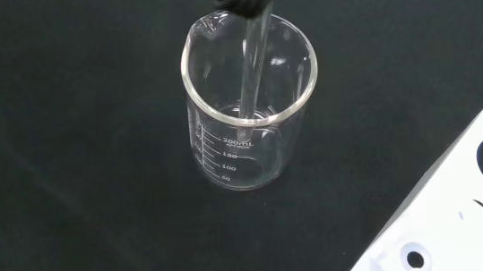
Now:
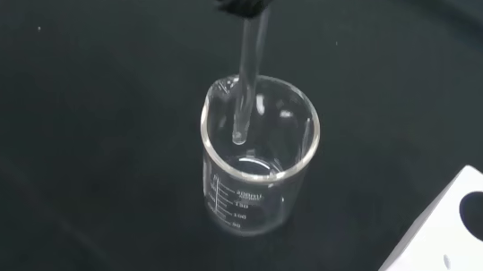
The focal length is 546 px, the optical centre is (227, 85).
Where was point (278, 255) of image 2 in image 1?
[273, 211]
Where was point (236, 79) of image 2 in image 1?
[222, 14]
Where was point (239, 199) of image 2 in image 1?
[227, 148]
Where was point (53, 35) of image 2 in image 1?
out of view
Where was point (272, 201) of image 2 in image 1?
[266, 152]
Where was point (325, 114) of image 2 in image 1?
[327, 59]
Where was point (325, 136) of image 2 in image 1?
[327, 83]
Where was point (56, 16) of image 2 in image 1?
out of view
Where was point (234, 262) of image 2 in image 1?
[225, 219]
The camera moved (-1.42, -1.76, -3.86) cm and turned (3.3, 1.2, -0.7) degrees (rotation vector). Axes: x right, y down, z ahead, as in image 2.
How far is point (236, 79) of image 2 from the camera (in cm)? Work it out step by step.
In image 1: (222, 14)
Lens distortion: small
With the camera's turn undone = (222, 14) rotated by (-3.3, -1.2, 0.7) degrees = (211, 46)
Parallax in y = 46 − 79 = -33 px
Pixels from centre = 46 − 85 = -39 px
Depth = (focal length × move down − pixels from centre × move ahead) / parallax = (546 × (-1.76) − (-39) × (-3.86)) / (-33) = (-960.96 − 150.54) / (-33) = -1111.5 / (-33) = 33.7 cm
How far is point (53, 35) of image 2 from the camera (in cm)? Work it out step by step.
In image 1: out of view, so can't triangulate
Depth by eye ≈ 46.7 cm
